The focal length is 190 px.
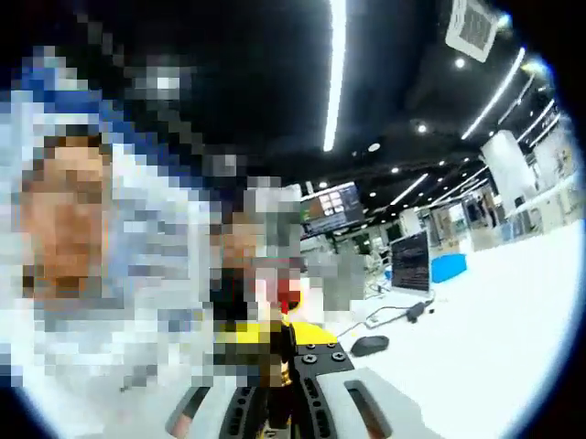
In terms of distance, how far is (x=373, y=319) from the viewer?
576 millimetres

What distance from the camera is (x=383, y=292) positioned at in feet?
3.01

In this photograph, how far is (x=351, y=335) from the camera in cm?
50.9

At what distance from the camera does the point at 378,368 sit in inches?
10.99

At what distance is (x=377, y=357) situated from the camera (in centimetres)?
32.2

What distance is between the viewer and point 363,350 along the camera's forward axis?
0.36 m
